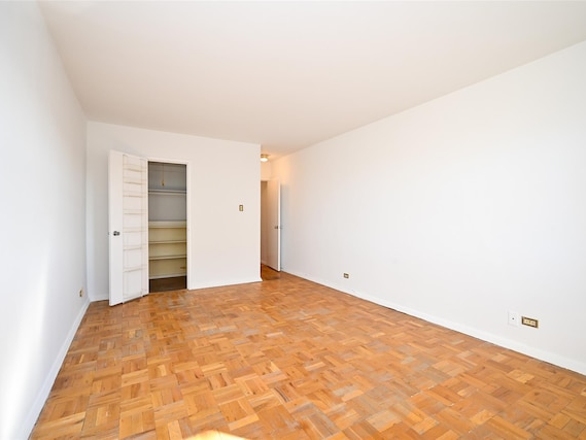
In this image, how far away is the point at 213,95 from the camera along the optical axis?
3.13 meters

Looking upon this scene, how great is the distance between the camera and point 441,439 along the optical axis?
1.59 m

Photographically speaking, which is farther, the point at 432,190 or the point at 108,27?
the point at 432,190

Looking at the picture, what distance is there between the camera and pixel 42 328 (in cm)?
187

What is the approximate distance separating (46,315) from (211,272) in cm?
294

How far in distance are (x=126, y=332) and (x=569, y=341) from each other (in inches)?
159

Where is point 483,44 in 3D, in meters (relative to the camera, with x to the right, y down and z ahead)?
(1.49, -1.37, 2.27)

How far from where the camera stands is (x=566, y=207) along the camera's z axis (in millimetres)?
2371

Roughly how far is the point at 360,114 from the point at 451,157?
127 cm

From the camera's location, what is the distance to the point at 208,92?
305 cm

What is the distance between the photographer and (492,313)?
283cm

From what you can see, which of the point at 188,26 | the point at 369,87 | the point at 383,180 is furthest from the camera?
the point at 383,180

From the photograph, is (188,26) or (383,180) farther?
(383,180)

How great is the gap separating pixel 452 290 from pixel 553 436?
1597 mm

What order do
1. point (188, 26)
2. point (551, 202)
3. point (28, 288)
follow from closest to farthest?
point (28, 288) < point (188, 26) < point (551, 202)

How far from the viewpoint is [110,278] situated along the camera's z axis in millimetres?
3779

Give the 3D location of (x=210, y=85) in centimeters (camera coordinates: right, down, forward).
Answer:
(-84, -137, 288)

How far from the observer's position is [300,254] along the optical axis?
5.81 m

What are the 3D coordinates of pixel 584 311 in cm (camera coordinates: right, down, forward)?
(230, 72, 230)

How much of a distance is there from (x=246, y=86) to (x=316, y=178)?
2.68 metres

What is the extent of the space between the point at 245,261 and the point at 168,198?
217 cm

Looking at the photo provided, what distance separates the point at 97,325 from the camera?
3.12 meters

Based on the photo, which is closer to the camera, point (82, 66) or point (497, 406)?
point (497, 406)
